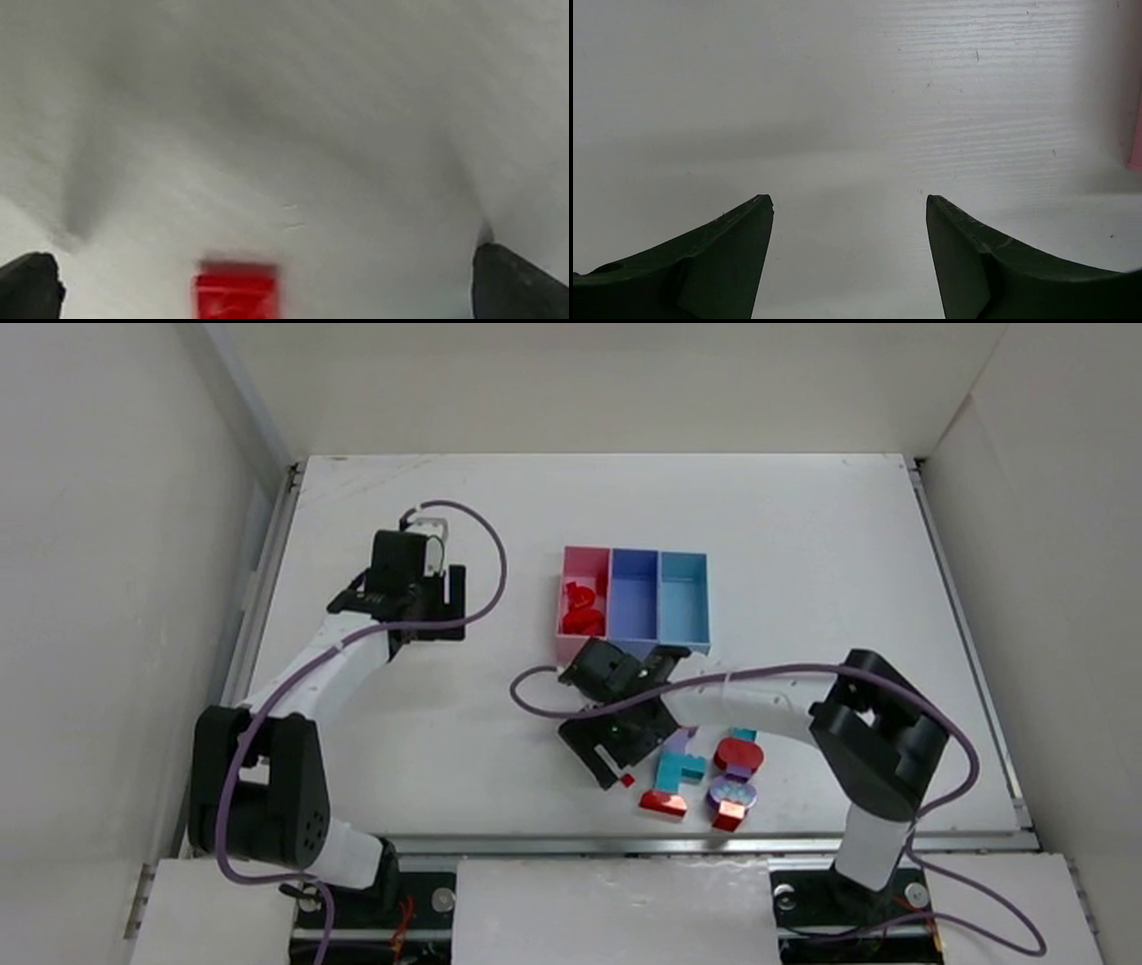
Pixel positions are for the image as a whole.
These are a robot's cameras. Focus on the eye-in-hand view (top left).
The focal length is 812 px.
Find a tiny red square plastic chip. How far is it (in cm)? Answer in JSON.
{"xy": [236, 301], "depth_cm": 15.6}
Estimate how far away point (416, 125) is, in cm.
13.2
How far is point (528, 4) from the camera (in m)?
0.117
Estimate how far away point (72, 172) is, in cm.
14.4
